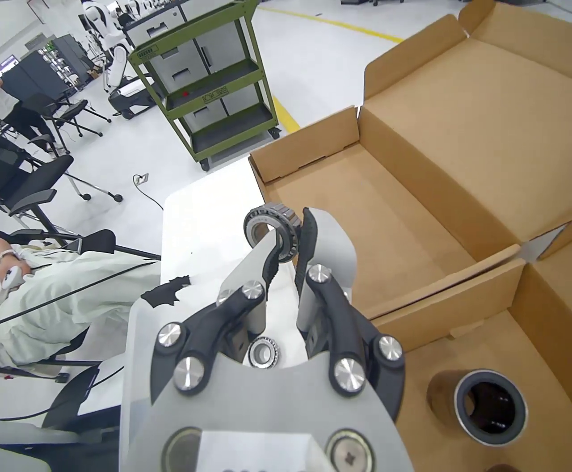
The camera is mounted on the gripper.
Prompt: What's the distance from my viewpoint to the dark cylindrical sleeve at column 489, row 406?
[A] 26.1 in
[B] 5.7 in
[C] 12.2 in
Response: B

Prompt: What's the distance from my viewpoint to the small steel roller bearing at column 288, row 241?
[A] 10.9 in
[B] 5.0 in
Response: B

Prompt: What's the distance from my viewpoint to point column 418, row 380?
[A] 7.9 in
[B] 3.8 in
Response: A

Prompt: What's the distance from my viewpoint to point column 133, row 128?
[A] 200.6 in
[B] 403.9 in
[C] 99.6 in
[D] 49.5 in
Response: C

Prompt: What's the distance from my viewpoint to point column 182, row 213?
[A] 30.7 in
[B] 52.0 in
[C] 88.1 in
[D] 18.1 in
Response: D

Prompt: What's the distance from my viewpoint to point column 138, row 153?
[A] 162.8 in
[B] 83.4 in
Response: B

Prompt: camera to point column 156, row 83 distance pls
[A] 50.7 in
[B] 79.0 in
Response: A

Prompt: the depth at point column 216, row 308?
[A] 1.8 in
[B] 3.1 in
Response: B

